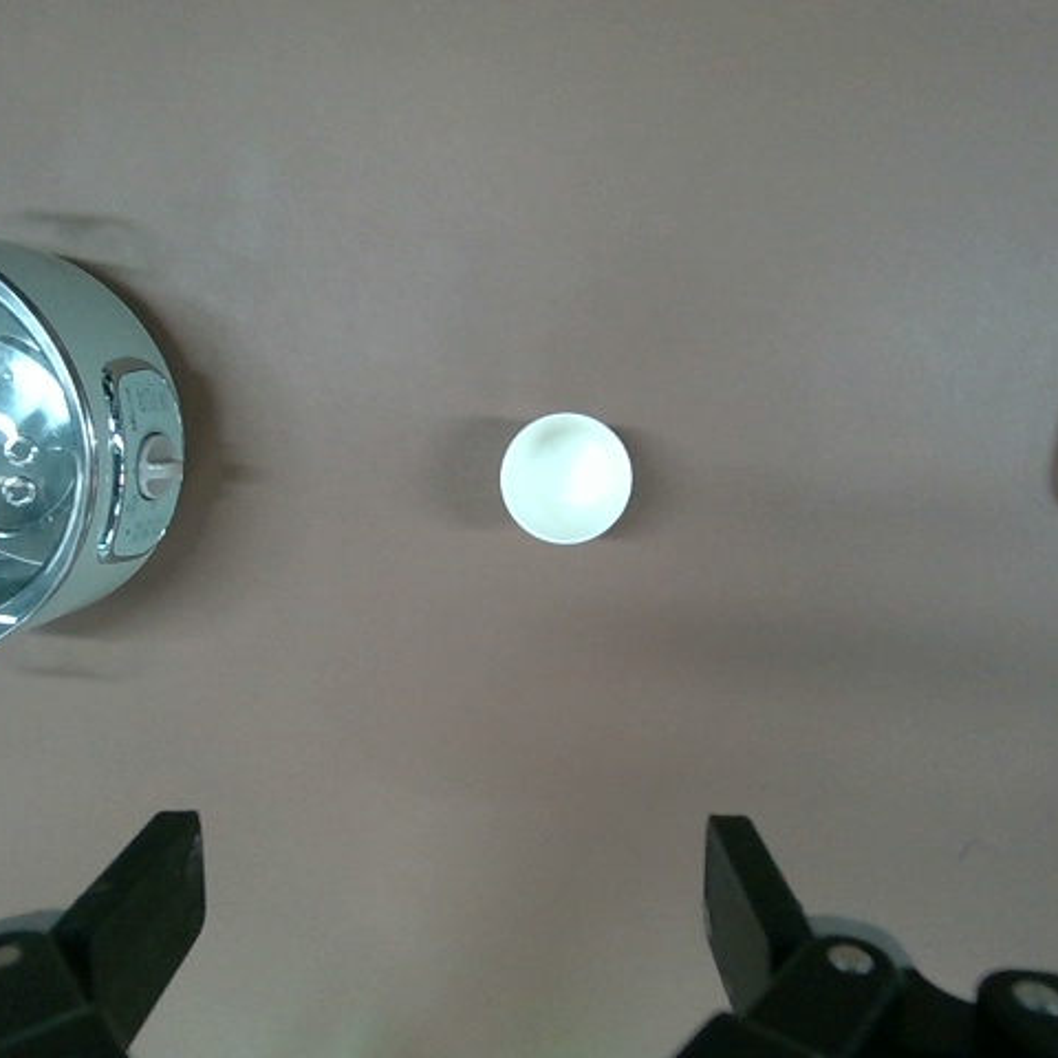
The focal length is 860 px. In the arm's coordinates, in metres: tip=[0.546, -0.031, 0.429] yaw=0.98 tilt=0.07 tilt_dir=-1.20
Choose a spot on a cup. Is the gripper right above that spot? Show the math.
Cup: pixel (565, 474)
Where the gripper would land: (518, 537)
Error right in the picture ≈ 0.031 m
Error up in the picture ≈ 0.046 m
Picture right, in the arm's axes = (cos(yaw), sin(yaw)) = (cos(0.98), sin(0.98)) = (0.557, 0.830)
Picture up, in the arm's axes = (-sin(yaw), cos(yaw)) = (-0.830, 0.557)
Move = error right × picture right + error up × picture up = 0.031 × (0.557, 0.830) + 0.046 × (-0.830, 0.557) = (-0.021, 0.051) m
Target = tip + move = (0.546, -0.031) + (-0.021, 0.051) = (0.525, 0.020) m
Length of the move = √((-0.021)² + 0.051²) = 0.055 m
Lined up (within 0.02 m)? 0.055 ≥ 0.02, so no
